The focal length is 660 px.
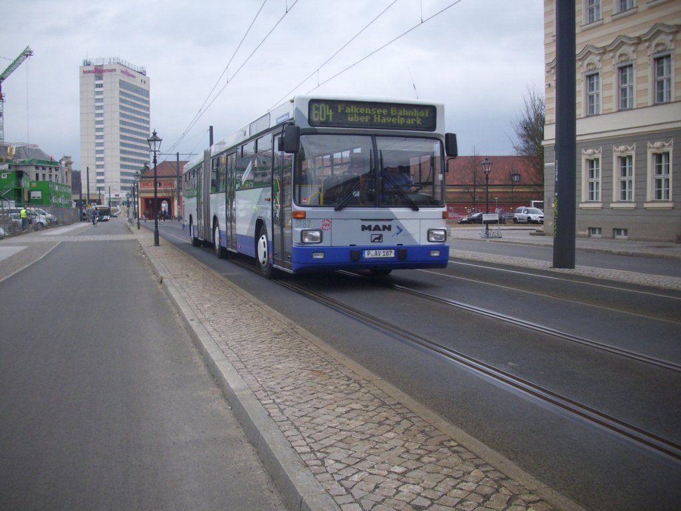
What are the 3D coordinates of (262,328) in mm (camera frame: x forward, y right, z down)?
(8055, -949, 885)

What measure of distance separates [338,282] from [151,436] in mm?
8712

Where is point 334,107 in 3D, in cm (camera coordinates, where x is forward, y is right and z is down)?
(1141, -10, -255)

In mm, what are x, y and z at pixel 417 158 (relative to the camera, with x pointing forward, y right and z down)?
(11594, 1355, -1704)

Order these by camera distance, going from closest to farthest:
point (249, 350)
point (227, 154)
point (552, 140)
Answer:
1. point (249, 350)
2. point (227, 154)
3. point (552, 140)

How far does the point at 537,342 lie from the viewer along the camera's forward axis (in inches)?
290

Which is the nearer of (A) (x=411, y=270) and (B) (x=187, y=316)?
(B) (x=187, y=316)

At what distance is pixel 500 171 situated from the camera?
78.4m

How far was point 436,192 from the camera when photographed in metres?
11.7

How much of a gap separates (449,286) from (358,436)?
825 cm

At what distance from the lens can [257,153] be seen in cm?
1414

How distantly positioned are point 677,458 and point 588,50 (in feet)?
97.4

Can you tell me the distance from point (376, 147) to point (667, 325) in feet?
17.9

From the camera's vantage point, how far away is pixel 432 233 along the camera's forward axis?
11703 mm

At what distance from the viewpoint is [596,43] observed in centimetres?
2991

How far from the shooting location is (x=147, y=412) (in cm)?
530

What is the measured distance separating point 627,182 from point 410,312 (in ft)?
75.1

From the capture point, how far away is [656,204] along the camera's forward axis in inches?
1061

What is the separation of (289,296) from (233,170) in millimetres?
6487

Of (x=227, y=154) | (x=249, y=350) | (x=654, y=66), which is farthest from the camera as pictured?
(x=654, y=66)

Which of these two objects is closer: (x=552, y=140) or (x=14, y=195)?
(x=552, y=140)

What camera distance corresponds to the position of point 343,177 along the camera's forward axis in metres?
11.3
